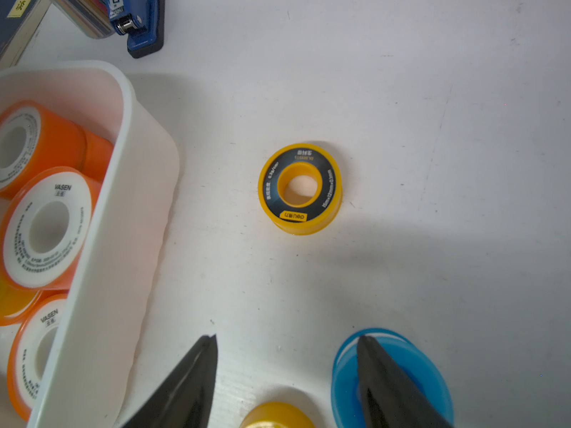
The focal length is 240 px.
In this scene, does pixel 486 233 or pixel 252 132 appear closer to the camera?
pixel 486 233

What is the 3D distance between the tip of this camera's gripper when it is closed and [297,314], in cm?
6.0

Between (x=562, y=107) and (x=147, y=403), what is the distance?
252 millimetres

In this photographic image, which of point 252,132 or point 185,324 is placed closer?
point 185,324

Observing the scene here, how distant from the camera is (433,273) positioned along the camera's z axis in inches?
5.67

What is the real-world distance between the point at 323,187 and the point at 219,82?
13.9 centimetres

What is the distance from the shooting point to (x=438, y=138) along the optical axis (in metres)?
0.162

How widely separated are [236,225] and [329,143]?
8.9 centimetres

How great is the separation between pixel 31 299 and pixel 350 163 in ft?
0.798

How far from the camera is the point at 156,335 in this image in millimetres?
169

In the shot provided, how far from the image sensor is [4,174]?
0.532 feet

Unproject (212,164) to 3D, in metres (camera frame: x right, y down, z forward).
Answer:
(-0.059, -0.037, 0.193)

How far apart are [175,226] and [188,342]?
7.9 centimetres

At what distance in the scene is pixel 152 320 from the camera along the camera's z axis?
6.78 inches

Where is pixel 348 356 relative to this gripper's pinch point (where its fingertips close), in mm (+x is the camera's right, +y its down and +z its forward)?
(33, 17, 27)

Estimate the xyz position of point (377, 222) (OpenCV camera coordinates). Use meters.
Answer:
(0.059, 0.005, 0.157)

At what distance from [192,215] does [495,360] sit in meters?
0.205

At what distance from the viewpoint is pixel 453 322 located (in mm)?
136

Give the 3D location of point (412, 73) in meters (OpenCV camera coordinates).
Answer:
(0.093, -0.096, 0.177)

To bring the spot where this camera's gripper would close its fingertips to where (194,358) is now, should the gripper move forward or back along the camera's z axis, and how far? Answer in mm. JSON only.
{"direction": "back", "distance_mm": 17}

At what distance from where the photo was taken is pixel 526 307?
13.2cm

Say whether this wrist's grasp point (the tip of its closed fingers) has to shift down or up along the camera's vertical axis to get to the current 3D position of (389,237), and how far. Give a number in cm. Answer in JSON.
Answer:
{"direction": "up", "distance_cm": 3.7}

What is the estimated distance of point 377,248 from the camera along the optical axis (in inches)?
6.05

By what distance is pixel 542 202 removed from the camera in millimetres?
142
